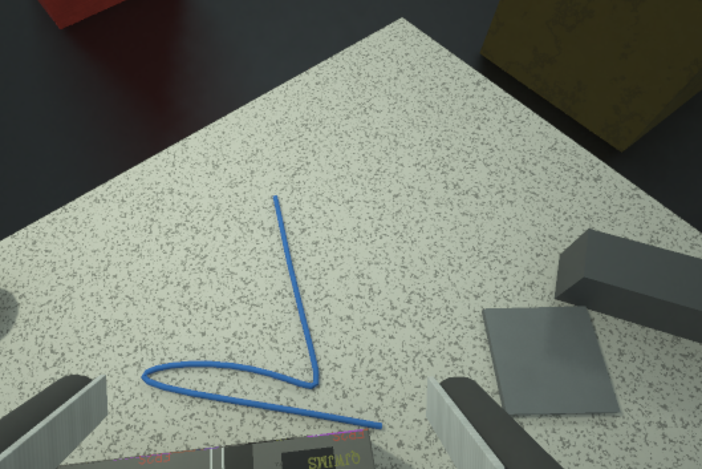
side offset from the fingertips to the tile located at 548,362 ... 15cm right
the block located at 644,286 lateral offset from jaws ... 20cm right
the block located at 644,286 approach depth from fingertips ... 13cm
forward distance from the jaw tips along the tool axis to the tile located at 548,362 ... 14cm
